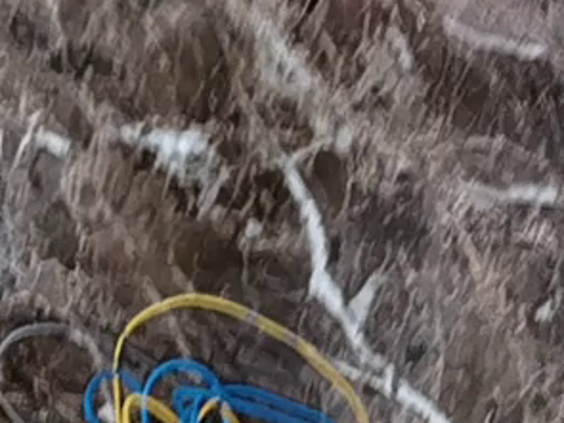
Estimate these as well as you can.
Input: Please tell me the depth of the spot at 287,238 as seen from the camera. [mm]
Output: Depth: 211 millimetres.
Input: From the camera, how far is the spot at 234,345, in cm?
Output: 21.4 centimetres.
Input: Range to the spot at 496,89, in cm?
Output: 21.5 centimetres.
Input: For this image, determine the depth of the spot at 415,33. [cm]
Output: About 20.5 centimetres.
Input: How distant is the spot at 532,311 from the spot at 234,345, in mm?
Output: Just about 113 millimetres.
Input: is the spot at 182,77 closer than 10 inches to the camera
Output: yes
